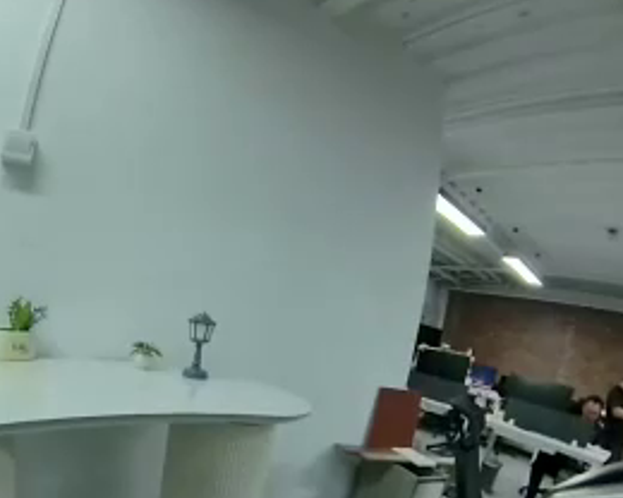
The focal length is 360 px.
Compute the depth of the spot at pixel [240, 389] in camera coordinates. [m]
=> about 0.945 meters
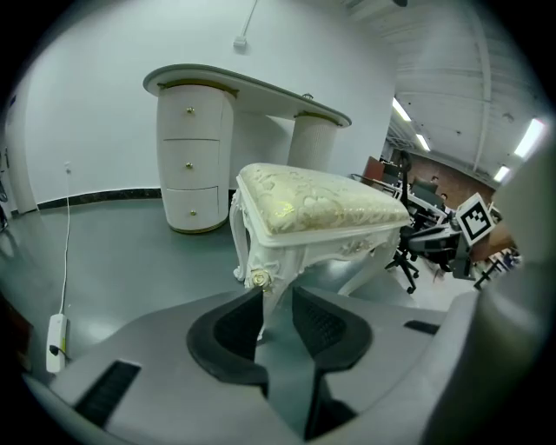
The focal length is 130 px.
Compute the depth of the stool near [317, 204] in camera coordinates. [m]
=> about 0.141 meters
